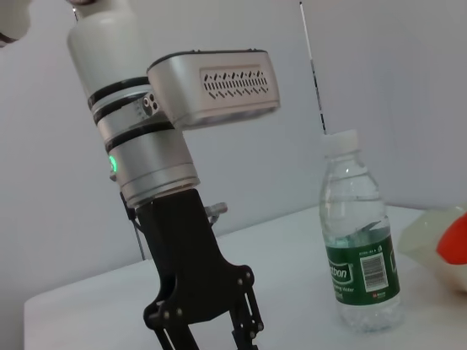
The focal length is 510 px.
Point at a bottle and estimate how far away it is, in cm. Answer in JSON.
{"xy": [361, 244], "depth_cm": 43.3}
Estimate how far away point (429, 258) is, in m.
0.471
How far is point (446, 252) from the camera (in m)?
0.483
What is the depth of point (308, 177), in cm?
101.3
